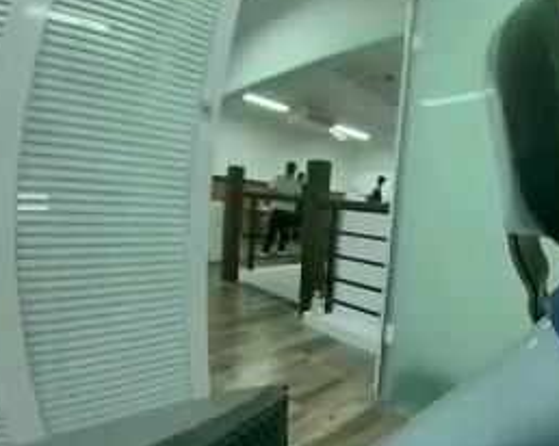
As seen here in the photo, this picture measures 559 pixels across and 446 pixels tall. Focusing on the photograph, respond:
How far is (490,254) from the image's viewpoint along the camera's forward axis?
110.7cm

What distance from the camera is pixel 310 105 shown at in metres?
4.392

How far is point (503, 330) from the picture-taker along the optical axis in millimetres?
1051

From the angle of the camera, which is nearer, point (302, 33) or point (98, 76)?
point (98, 76)

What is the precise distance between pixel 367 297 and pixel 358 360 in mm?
551

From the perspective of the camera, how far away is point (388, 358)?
152.6 centimetres

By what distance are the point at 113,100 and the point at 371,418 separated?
1.556 meters

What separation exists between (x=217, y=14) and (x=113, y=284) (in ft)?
2.441

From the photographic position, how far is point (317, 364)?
1.942m

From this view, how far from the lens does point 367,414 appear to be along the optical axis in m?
1.397

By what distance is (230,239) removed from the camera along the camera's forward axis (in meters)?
3.795

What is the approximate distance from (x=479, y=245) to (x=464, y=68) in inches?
31.36

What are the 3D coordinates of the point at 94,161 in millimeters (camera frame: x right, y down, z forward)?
(-426, -136, 750)

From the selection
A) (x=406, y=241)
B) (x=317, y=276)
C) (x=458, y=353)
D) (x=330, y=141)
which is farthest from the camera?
(x=330, y=141)

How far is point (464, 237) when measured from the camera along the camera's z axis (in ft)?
3.949

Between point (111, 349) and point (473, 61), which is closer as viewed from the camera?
point (111, 349)

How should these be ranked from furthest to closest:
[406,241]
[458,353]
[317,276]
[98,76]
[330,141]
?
1. [330,141]
2. [317,276]
3. [406,241]
4. [458,353]
5. [98,76]

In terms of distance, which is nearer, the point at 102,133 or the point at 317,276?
the point at 102,133

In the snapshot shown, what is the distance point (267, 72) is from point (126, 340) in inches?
120.50

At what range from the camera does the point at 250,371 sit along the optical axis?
1.899 meters

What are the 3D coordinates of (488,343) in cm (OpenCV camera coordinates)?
(82.8, 51.1, 110.2)

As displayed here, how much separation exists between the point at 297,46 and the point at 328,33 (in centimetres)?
40.2

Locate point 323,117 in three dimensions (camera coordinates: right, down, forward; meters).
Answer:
(0.551, -1.418, 4.302)
